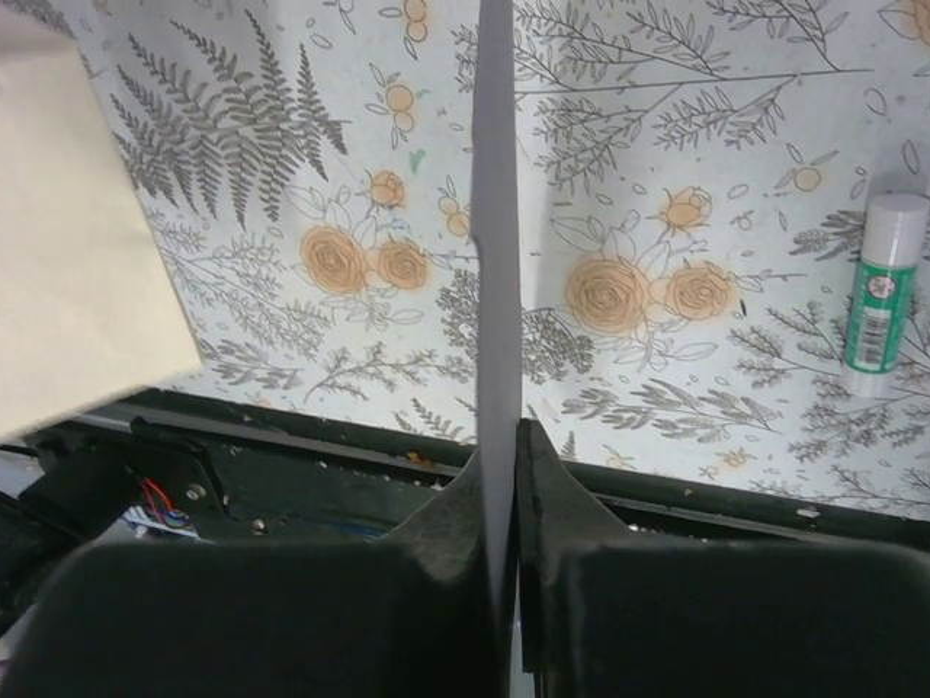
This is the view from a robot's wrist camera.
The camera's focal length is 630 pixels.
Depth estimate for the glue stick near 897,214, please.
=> 8.8 inches
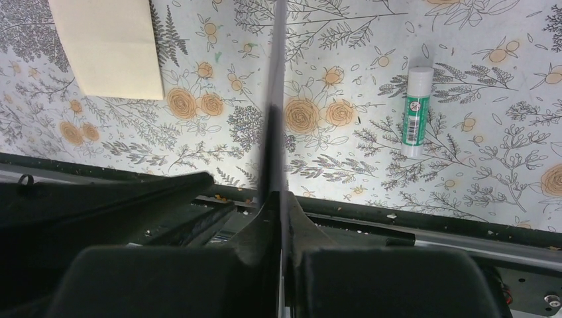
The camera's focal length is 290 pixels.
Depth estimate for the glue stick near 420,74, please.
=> 9.5 inches
